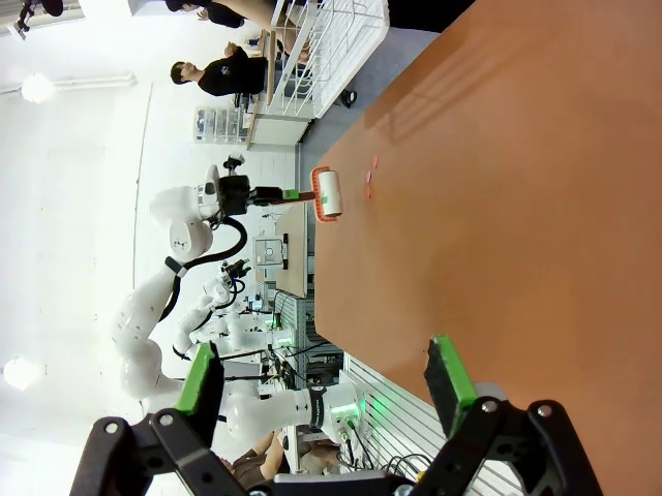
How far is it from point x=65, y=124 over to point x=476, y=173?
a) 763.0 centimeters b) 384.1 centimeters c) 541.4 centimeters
b
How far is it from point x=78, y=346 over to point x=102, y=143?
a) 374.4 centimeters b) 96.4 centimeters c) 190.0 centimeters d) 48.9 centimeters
c
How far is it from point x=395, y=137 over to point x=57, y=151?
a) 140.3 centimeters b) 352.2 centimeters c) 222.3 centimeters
b
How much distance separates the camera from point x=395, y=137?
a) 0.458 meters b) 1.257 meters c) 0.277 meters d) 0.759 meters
d
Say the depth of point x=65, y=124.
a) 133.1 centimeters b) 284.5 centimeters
b
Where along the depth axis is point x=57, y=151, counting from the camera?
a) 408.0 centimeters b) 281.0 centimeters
b
